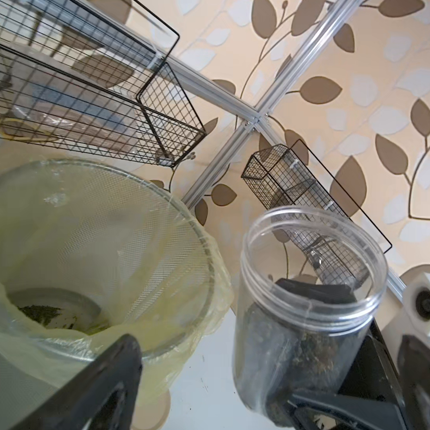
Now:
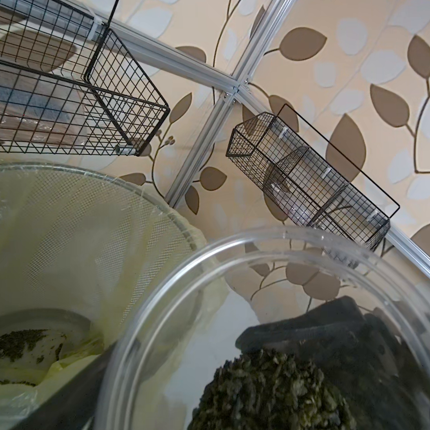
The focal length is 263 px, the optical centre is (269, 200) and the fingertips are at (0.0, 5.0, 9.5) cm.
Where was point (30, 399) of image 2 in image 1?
[86, 344]
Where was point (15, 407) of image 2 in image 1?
[73, 348]
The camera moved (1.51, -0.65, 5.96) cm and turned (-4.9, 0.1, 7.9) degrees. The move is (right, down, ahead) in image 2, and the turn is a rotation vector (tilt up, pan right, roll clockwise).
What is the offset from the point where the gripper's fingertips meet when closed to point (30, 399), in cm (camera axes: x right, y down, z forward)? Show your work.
In image 1: (86, 344)
Lens distortion: small
With the camera's turn undone = (86, 344) rotated by (4.9, -0.1, -7.9) degrees = (113, 339)
Disparity in x = 113 − 30 = 83 px
Pixels from centre = 113 − 269 = -156 px
Depth = (focal length × move right − pixels from centre × move ahead) / disparity = (263 × 1.51 − (-156) × 5.96) / 83 = (397.13 − (-929.76)) / 83 = 1326.89 / 83 = 16.0 cm
Right of the camera ≈ -14.6 cm
Down from the camera ≈ 11.4 cm
Offset = (right, down, depth) − fingertips = (-14.6, 11.4, 16.0) − (0.0, 5.0, 9.5) = (-14.6, 6.4, 6.5) cm
Is that point where the fingertips would close? no
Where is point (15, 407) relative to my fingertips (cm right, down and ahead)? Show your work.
In image 1: (73, 348)
Lens distortion: small
With the camera's turn undone = (73, 348) rotated by (4.9, -0.1, -7.9) degrees = (101, 344)
Disparity in x = 101 − 15 = 86 px
Pixels from centre = 101 − 269 = -168 px
Depth = (focal length × move right − pixels from centre × move ahead) / disparity = (263 × 1.51 − (-168) × 5.96) / 86 = (397.13 − (-1001.28)) / 86 = 1398.41 / 86 = 16.3 cm
Right of the camera ≈ -15.8 cm
Down from the camera ≈ 12.1 cm
Offset = (right, down, depth) − fingertips = (-15.8, 12.1, 16.3) − (0.0, 5.0, 9.5) = (-15.8, 7.1, 6.8) cm
Is that point where the fingertips would close? no
